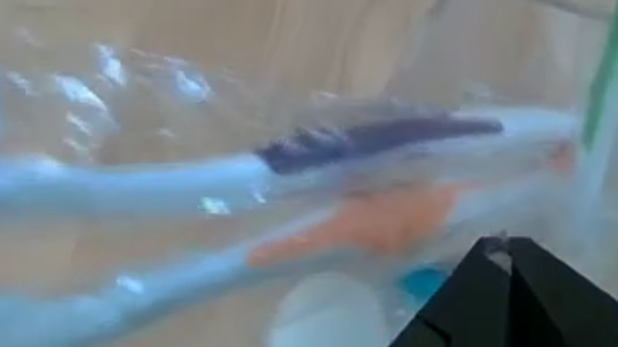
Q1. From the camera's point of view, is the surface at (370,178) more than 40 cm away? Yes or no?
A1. no

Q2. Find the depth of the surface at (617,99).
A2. 18.4 cm

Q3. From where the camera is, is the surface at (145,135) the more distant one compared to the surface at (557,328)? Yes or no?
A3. yes

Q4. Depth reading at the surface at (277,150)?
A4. 20.8 cm

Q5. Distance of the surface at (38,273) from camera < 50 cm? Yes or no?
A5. yes

